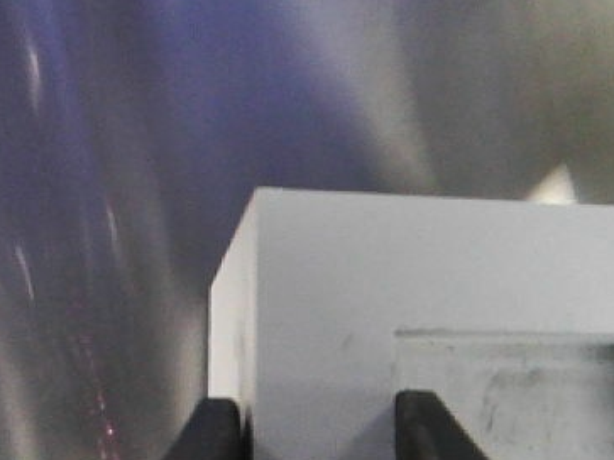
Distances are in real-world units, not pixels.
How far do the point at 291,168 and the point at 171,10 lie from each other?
0.209 feet

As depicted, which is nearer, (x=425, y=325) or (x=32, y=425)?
(x=425, y=325)

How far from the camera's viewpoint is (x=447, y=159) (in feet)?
0.873

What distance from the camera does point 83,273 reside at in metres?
0.234

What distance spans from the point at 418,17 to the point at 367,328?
0.186m

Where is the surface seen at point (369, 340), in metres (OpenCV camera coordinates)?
(0.009, 0.015, 0.112)

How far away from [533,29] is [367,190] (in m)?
0.082

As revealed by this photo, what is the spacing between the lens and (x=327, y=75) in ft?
0.864

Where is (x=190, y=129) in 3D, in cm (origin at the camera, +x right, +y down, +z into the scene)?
(-3.5, -3.0, 25.0)

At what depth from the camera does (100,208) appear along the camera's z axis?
240 millimetres

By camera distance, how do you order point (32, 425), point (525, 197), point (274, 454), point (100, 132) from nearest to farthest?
point (274, 454), point (32, 425), point (100, 132), point (525, 197)

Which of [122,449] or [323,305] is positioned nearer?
[323,305]

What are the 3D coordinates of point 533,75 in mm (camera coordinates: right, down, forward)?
(76, -52, 278)

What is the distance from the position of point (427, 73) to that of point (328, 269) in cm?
17.0

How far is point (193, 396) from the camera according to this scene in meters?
0.234

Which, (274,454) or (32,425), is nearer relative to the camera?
(274,454)

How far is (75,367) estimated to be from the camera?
0.741 feet

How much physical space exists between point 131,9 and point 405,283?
179 mm

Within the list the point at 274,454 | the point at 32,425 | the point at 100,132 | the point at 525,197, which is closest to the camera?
the point at 274,454

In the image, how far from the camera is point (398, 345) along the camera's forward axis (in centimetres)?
11.7

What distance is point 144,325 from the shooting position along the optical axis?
0.756ft

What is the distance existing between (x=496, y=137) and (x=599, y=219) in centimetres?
14.9

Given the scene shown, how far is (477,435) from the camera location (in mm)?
130
